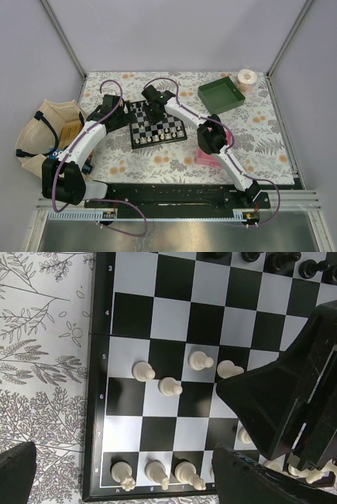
would 7 centimeters of forward travel leave the gripper short of the board at <100, 377>
True or false? true
How far is the board at <100, 377> displaced sideways from the gripper fingers, in cm? left by 1.9
